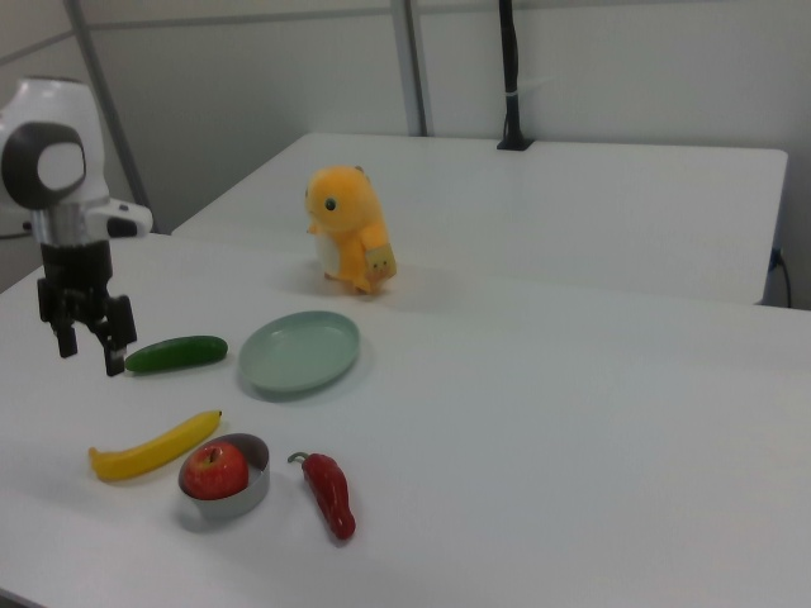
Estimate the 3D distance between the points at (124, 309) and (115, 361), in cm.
6.9
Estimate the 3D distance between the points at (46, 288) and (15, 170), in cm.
24.4
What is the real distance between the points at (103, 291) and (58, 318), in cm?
8.3
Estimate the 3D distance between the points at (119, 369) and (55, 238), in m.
0.18
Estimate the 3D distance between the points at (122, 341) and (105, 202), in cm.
16.5
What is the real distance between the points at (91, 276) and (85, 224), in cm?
6.5
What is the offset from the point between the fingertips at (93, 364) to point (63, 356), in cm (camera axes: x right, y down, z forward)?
-4.3, -0.9, 1.3
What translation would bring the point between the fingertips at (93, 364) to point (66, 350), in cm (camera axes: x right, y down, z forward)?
-4.0, -1.7, 1.4
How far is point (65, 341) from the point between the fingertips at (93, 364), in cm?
5.0
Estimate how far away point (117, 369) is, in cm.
93.9
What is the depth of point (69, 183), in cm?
80.7
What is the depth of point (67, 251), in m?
0.89
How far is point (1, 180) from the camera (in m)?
0.75
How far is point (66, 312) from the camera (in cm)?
94.8
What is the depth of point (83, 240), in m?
0.88
